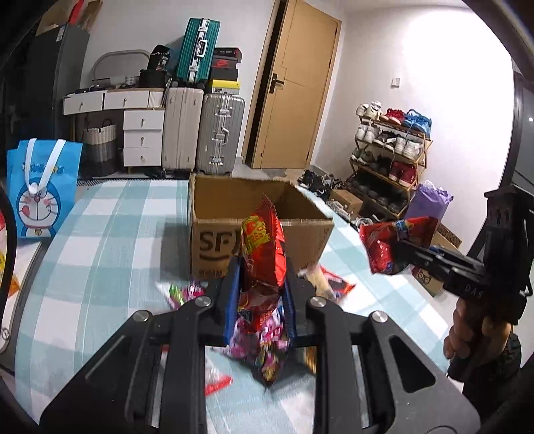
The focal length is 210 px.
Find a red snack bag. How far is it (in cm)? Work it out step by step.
Pixel: (262, 234)
Opposite edges: (246, 263), (285, 264)
Size in the image = sqrt((285 - 246)^2 + (264 - 263)^2) = 39 px
Actual size: about 2.0 cm
Distance = focal length * actual size / size in the image = 210 * 2.0 / 39 = 10.8 cm
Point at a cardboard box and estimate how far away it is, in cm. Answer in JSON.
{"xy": [345, 198], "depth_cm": 152.5}
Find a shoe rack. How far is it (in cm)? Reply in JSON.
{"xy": [407, 133], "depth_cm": 122.4}
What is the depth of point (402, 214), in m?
1.337
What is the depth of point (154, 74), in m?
1.201
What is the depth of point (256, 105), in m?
2.049
